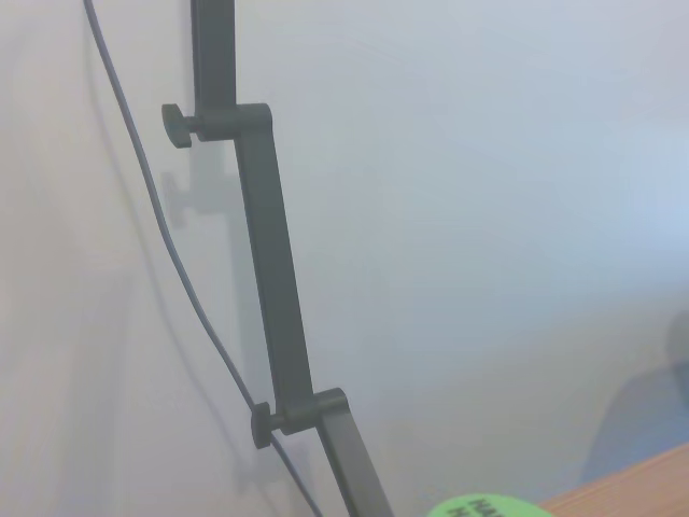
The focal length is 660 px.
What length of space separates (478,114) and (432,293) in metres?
0.196

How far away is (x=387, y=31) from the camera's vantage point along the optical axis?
2.063ft

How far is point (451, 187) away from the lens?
2.303ft

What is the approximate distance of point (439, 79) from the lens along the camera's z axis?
2.183 feet

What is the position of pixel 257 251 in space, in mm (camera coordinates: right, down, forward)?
(-63, -8, 492)

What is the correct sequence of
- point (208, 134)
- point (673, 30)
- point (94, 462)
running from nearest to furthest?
point (208, 134) < point (94, 462) < point (673, 30)

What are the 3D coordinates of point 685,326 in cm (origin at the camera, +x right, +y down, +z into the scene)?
(47.8, 9.1, 93.3)

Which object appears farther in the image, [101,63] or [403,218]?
[403,218]

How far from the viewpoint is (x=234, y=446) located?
66.5 cm

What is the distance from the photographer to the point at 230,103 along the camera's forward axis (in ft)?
1.584

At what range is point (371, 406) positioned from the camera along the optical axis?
2.372ft

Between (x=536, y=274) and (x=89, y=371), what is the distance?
49.9 cm

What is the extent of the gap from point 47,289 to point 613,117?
63.4cm

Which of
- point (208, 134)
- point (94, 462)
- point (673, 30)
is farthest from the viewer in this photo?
point (673, 30)

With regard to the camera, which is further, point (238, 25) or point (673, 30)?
point (673, 30)

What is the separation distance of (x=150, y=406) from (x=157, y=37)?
32.7cm

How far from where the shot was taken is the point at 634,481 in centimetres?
47.0

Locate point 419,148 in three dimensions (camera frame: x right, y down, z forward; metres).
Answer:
(0.078, -0.116, 0.673)

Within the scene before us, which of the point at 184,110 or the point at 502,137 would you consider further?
the point at 502,137

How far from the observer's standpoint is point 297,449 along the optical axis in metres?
0.701

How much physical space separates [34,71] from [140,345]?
244mm

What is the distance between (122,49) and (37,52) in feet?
0.204

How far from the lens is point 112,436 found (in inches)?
23.91
